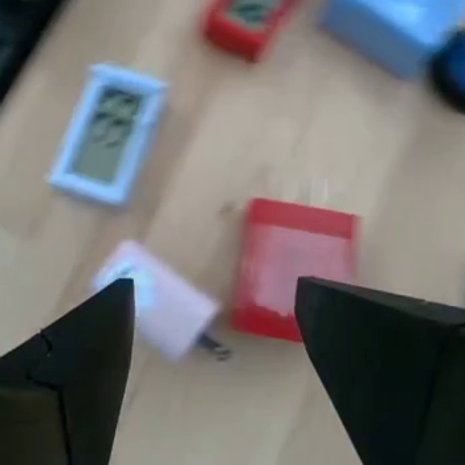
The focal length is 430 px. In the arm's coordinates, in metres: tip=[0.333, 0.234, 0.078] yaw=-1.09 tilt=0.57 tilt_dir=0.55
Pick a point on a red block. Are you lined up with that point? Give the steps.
Red block: at (294, 265)
Going straight down, the gripper lands at: (213, 303)
Gap right in the image ≈ 0.034 m
Gap up in the image ≈ 0.015 m
Image right, in the arm's axes = (cos(yaw), sin(yaw)) = (cos(-1.09), sin(-1.09)) = (0.462, -0.887)
Image up, in the arm's axes = (-sin(yaw), cos(yaw)) = (0.887, 0.462)
Move = gap right · image right + gap up · image up = 0.034 · (0.462, -0.887) + 0.015 · (0.887, 0.462) = (0.029, -0.023) m
Target = tip + move = (0.333, 0.234) + (0.029, -0.023) = (0.362, 0.211) m
Distance to move = √(0.029² + (-0.023)²) = 0.037 m
Lined up (within 0.02 m)? 0.037 ≥ 0.02, so no
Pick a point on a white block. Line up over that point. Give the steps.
White block: at (156, 306)
Going straight down, the gripper lands at: (213, 303)
Gap right in the image ≈ -0.020 m
Gap up in the image ≈ -0.002 m
Image right, in the arm's axes = (cos(yaw), sin(yaw)) = (cos(-1.09), sin(-1.09)) = (0.462, -0.887)
Image up, in the arm's axes = (-sin(yaw), cos(yaw)) = (0.887, 0.462)
Move = gap right · image right + gap up · image up = -0.020 · (0.462, -0.887) + (-0.002) · (0.887, 0.462) = (-0.011, 0.017) m
Target = tip + move = (0.333, 0.234) + (-0.011, 0.017) = (0.322, 0.251) m
Distance to move = √((-0.011)² + 0.017²) = 0.02025 m
Lined up before moving (within 0.02 m)? 0.02025 ≥ 0.02, so no
